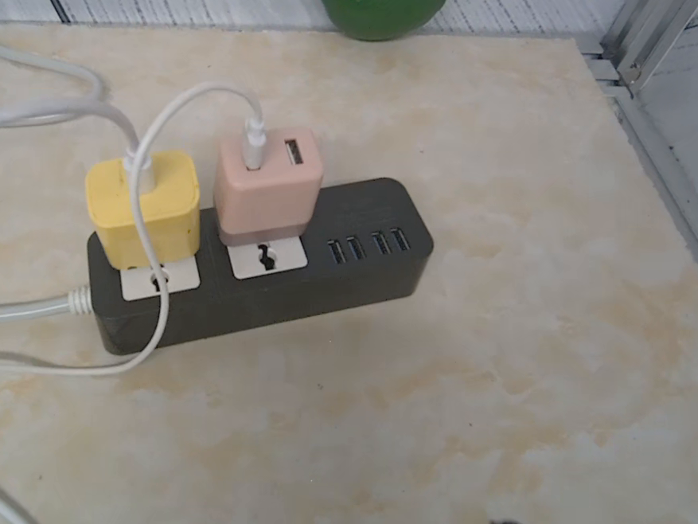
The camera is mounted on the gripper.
The spot at (30, 185) from the spot at (387, 200), distance?
[A] 19 cm
[B] 32 cm
A
Where along the depth axis is the spot at (361, 492), counting from the camera?
[A] 22 cm
[B] 33 cm
[C] 11 cm
[D] 15 cm
A
The spot at (258, 60) vs the spot at (406, 489): is the first one nearer the camera?
[A] Yes
[B] No
B
Please report the distance between the lens and the spot at (387, 200).
[A] 27 cm
[B] 66 cm
[C] 42 cm
[D] 17 cm
A
Say the depth of the spot at (518, 174).
[A] 139 cm
[B] 68 cm
[C] 17 cm
[D] 34 cm
D
Work out how far the spot at (181, 212) is from the camera's viewpoint.
[A] 11 cm
[B] 18 cm
B
